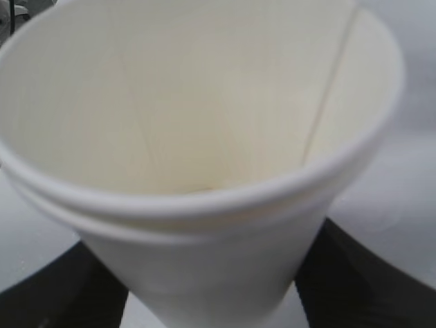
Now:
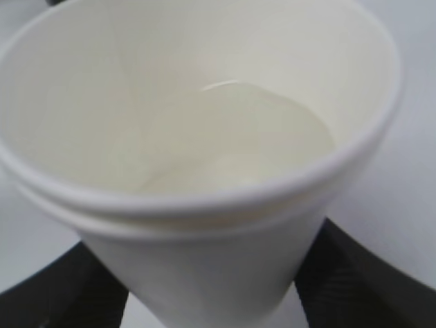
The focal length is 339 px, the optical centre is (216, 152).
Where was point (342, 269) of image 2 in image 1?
on the gripper
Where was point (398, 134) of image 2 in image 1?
out of view
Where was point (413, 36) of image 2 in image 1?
out of view
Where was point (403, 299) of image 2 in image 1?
on the gripper
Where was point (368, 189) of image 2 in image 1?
out of view
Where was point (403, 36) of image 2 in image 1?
out of view
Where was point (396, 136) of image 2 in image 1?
out of view
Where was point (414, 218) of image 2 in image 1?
out of view
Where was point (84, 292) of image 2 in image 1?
on the gripper
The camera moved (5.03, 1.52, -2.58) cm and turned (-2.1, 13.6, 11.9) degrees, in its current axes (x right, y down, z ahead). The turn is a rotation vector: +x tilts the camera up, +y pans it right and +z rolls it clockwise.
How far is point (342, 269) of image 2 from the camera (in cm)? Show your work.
In image 1: it moves with the camera, so can't triangulate
Depth by eye ~ 8.3 cm
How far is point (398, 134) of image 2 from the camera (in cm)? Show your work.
In image 1: out of view, so can't triangulate
Depth by eye ~ 21.6 cm
